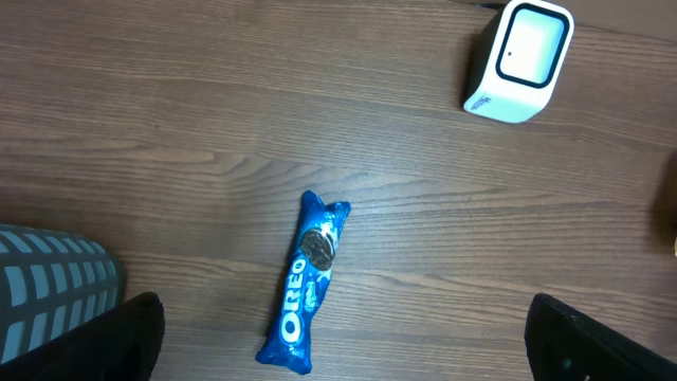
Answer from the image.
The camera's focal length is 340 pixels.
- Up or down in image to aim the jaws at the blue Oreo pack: down
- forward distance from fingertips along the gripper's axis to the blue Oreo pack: 18 centimeters
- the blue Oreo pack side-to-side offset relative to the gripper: 6 centimeters to the left
